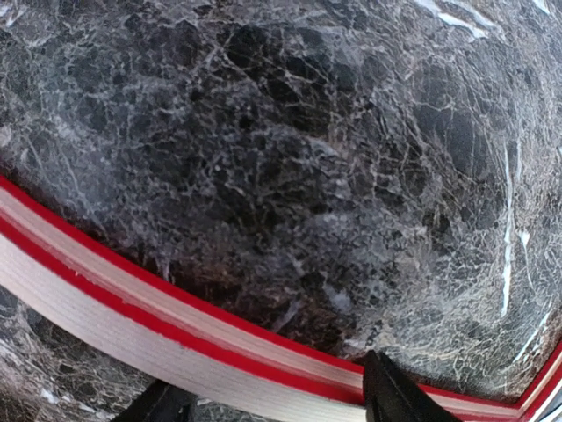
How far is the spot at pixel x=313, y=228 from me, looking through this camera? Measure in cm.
9.1
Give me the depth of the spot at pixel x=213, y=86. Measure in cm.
7.8
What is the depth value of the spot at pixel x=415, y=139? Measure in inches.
3.5
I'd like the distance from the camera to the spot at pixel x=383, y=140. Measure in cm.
8.9
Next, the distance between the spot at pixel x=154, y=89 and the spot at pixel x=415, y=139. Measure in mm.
82
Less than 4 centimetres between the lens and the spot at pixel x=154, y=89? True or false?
false
